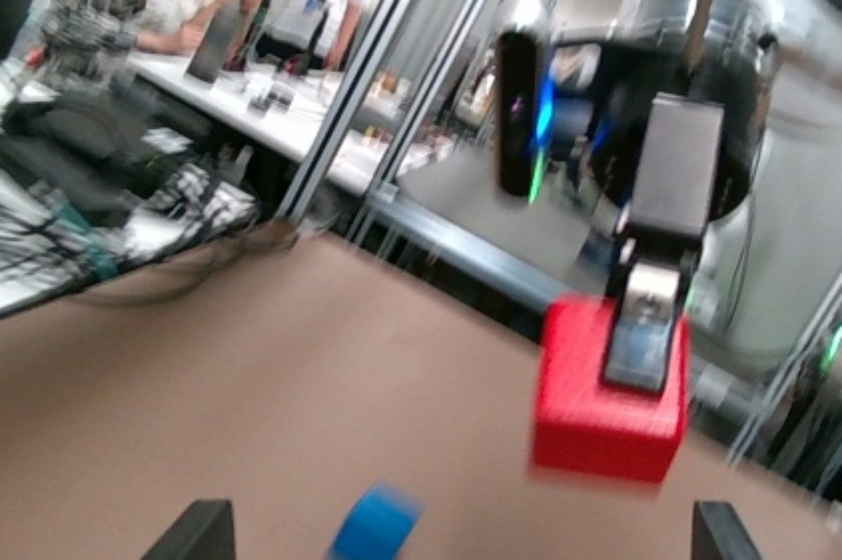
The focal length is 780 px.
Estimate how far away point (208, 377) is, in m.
0.807
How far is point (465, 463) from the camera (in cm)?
91.6
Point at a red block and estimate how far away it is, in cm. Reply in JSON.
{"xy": [595, 427], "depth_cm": 31.2}
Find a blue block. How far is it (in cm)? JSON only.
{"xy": [382, 517], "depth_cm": 64.5}
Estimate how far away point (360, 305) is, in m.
1.216
